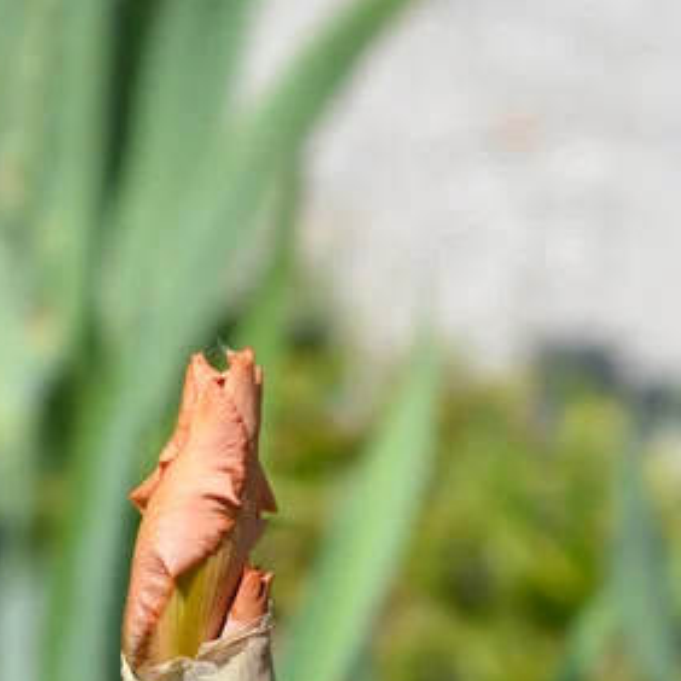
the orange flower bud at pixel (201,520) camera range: 535 millimeters.
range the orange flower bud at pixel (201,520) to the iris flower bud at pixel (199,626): 23 millimeters.
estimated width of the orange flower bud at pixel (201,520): 24 millimeters.
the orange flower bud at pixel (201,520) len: 57 millimeters.
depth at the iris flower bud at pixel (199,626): 549 millimeters.
